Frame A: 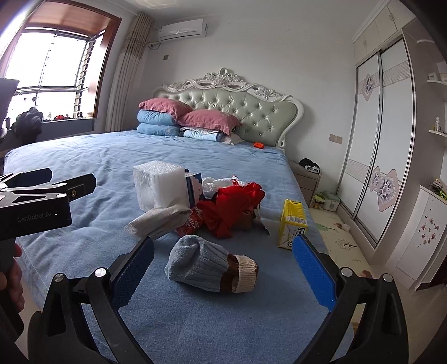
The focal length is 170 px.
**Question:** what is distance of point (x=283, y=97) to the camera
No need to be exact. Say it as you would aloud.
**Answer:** One hundred eighty-one centimetres.

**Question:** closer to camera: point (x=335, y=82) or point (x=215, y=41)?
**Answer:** Point (x=335, y=82).

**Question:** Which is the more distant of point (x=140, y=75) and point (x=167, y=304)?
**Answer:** Point (x=140, y=75).

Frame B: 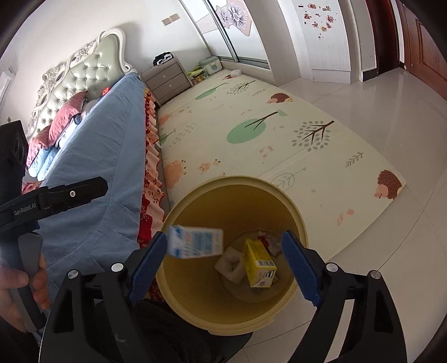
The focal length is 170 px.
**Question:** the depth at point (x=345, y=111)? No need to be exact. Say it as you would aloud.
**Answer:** Sixty-five centimetres.

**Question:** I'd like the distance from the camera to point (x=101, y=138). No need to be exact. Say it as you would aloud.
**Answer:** Forty-five centimetres.

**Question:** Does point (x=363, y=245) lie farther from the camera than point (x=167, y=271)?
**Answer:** Yep.

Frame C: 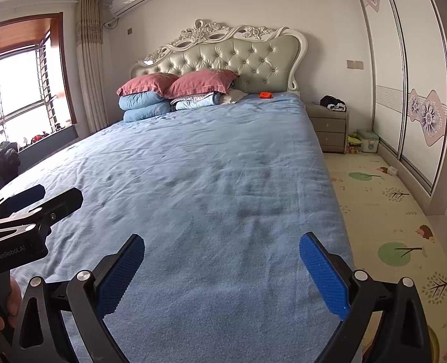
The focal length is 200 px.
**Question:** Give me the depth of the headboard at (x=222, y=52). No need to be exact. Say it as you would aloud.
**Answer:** One hundred seventy-one centimetres.

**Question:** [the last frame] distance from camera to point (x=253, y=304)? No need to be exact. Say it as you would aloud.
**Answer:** Sixteen centimetres.

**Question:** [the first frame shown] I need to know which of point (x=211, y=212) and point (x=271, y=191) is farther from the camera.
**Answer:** Point (x=271, y=191).

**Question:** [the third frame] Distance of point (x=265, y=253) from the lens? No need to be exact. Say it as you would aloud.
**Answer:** Twenty-two centimetres.

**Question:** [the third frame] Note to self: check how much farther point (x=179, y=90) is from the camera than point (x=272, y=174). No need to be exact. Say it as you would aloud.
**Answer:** One hundred twenty-one centimetres.

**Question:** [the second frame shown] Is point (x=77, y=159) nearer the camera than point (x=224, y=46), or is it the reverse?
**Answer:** Point (x=77, y=159).

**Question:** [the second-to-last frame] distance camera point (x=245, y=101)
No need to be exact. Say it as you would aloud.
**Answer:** Ninety-nine centimetres.

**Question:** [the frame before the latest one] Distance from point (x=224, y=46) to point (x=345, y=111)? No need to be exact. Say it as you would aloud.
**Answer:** One hundred thirty centimetres.

